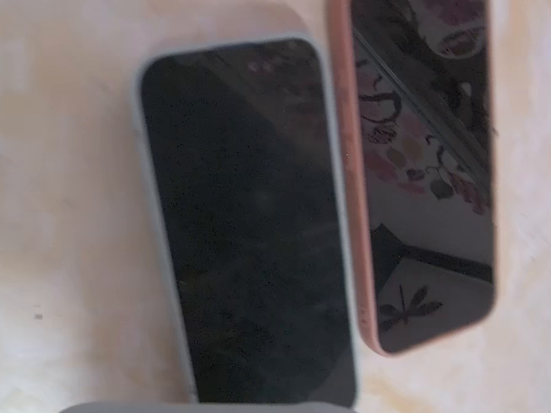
What's the camera depth reading for point <119, 85>, in cm? Round it. About 14 centimeters.
Depth estimate for point <317, 182>, please. I need it in cm. Round it. Maybe 16 centimeters.
Would you say point <103, 243> is behind point <402, 280>, depth-wise, from the camera's view? nope
does the camera sit more than 30 centimeters from point <399, 57> nope
distance from camera to point <367, 313>, in cm? Round it. I'd say 18 centimeters.
Camera distance of point <138, 182>, in cm? Round it. It's 14 centimeters away.
Please compute the straight-line distance between point <103, 243> and point <367, 313>. I need it in cm. Round it. I'd say 11 centimeters.
